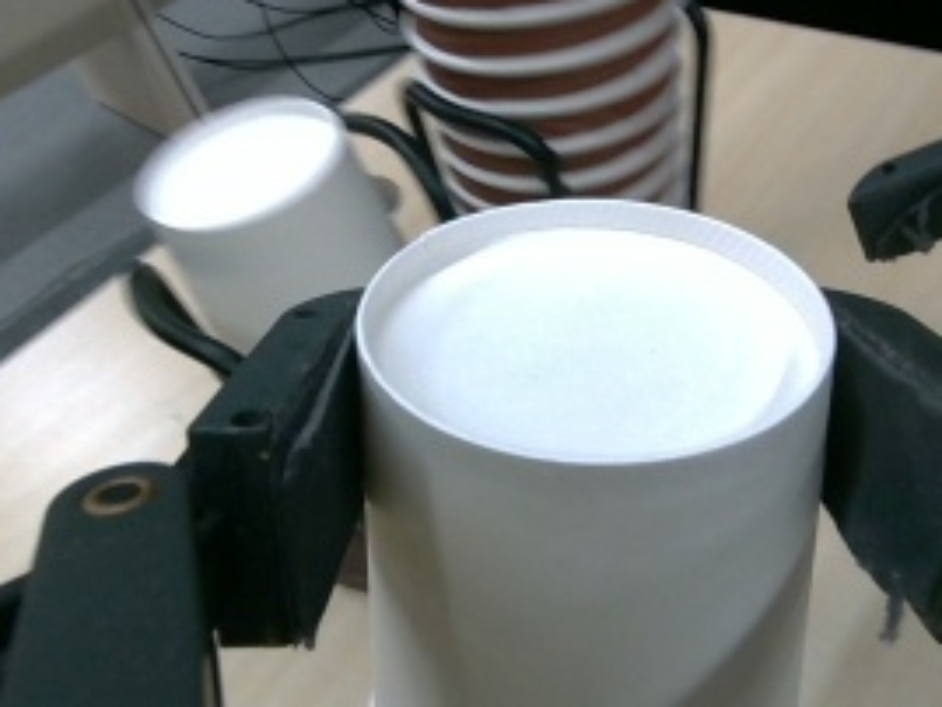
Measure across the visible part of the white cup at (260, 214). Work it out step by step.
Real size: about 5.0 cm
Edge pixels: (175, 262), (356, 162)
Apparent size = sqrt((356 - 175)^2 + (262 - 162)^2) = 207 px
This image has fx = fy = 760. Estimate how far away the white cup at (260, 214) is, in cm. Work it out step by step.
Depth = focal length * real size / apparent size = 760 * 5.0 / 207 = 18.4 cm
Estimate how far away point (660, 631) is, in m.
0.079
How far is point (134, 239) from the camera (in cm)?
148.1
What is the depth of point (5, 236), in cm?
155.3
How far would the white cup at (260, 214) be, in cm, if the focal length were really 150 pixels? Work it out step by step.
Depth = focal length * real size / apparent size = 150 * 5.0 / 207 = 3.6 cm
